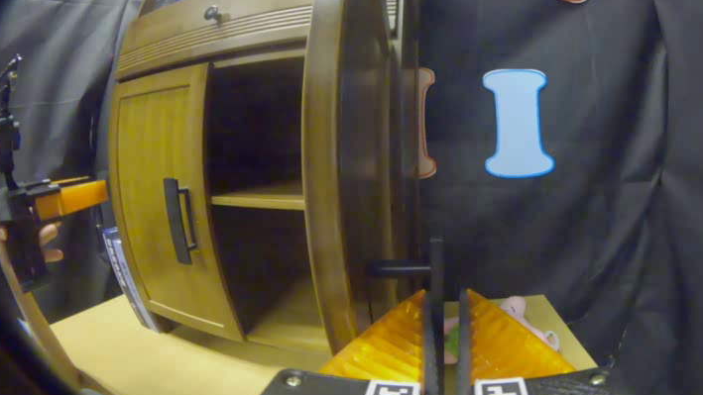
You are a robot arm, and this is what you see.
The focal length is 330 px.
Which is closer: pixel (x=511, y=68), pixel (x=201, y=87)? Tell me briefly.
It looks like pixel (x=201, y=87) is nearer.

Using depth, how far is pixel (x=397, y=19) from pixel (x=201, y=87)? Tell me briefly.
Looks like 30.1 cm.

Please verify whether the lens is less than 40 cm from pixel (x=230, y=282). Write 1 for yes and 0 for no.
0

